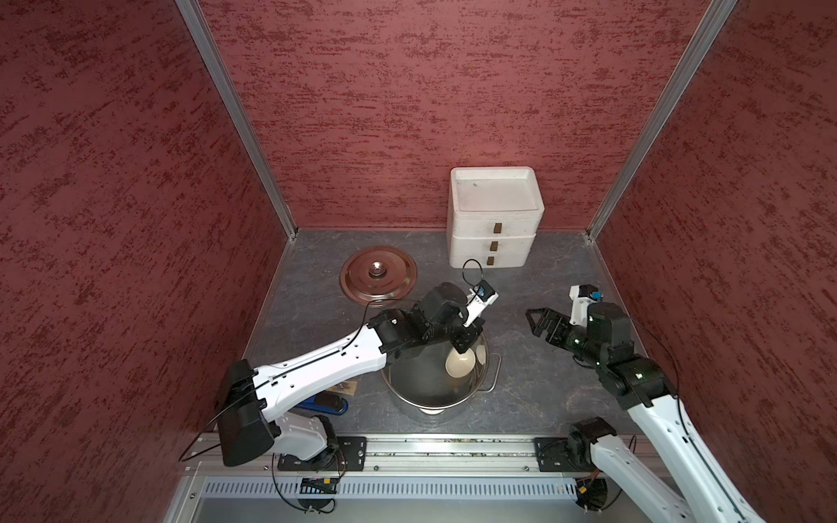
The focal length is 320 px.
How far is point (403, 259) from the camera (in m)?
1.138
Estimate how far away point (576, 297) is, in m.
0.679
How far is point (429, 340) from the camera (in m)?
0.559
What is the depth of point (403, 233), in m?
1.225
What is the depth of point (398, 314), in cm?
55.2
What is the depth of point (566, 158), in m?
1.029
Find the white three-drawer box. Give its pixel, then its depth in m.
(495, 215), 0.935 m
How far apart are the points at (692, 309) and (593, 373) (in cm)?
29.8
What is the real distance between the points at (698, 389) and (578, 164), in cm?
71.4
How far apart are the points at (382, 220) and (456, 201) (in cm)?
38.5
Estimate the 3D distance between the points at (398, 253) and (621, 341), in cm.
77.1
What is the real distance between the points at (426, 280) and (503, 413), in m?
0.467
